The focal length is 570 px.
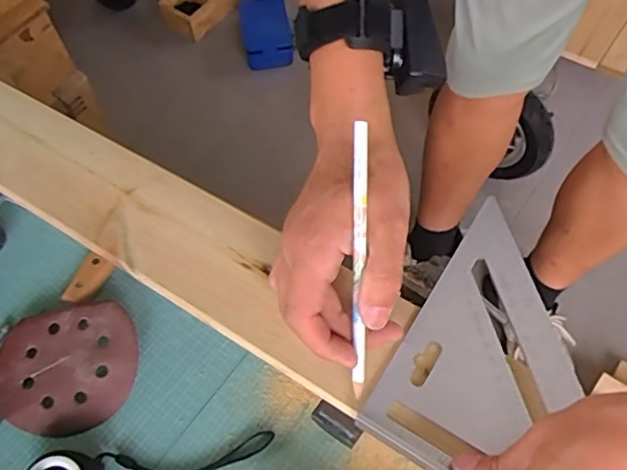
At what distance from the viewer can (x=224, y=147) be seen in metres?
1.322

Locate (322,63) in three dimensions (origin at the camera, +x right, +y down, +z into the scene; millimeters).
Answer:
(6, -108, 361)

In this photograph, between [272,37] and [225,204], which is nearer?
[225,204]

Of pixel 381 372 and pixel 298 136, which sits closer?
pixel 381 372

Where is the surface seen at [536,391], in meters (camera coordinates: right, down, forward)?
(0.133, 0.094, 0.349)

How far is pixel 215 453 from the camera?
0.442 metres

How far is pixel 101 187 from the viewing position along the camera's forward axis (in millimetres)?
442

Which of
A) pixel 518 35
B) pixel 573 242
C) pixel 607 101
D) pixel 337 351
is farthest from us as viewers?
pixel 607 101

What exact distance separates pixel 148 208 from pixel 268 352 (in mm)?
152

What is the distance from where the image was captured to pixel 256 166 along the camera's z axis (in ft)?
4.247

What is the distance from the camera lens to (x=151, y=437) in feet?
1.471

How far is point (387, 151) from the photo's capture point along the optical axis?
0.345 m

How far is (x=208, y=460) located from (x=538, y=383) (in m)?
0.249

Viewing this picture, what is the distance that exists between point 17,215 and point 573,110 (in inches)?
44.26

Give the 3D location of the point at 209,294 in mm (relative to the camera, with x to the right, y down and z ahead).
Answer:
(-71, 41, 390)

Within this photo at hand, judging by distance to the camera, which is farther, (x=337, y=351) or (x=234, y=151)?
(x=234, y=151)

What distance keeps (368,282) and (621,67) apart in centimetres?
103.6

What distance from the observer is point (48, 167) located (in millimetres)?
453

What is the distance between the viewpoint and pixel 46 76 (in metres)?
1.260

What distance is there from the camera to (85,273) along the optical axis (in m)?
0.504

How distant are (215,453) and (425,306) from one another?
203 millimetres

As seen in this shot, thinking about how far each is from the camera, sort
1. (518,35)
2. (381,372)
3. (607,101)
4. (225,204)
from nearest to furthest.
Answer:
(381,372) → (225,204) → (518,35) → (607,101)

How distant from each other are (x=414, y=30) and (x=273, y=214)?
880mm
